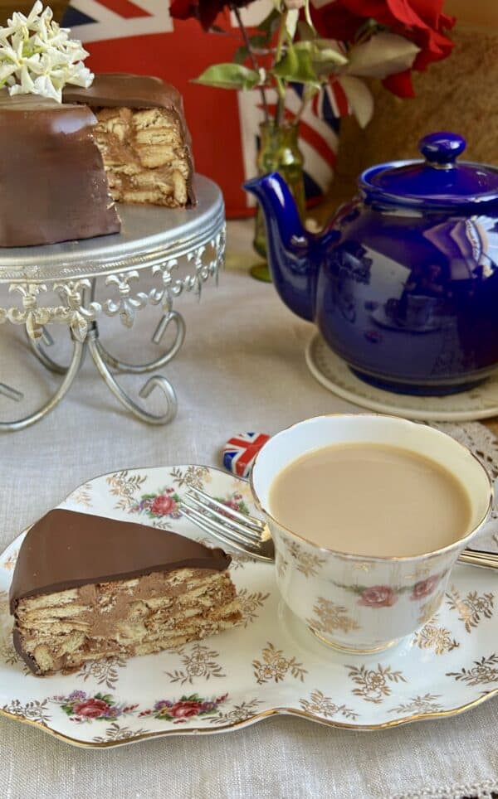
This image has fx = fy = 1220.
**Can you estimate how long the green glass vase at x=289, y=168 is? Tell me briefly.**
It's 96 mm long.

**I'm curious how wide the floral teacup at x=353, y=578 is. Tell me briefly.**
Close to 84 mm.

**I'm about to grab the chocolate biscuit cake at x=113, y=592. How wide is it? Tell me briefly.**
50 mm or so.

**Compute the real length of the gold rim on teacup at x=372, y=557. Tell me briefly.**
Probably 81 mm.

